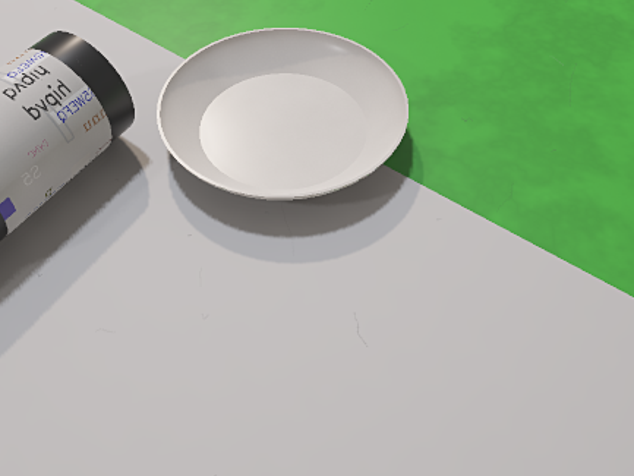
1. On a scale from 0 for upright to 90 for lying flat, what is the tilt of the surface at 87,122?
17°
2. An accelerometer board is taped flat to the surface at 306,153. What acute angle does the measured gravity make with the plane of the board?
90°
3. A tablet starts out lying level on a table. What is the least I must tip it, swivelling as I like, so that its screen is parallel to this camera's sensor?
37°
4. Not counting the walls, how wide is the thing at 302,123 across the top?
4.3 inches
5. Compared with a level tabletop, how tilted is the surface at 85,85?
47°
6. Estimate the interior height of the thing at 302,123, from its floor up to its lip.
0.6 inches
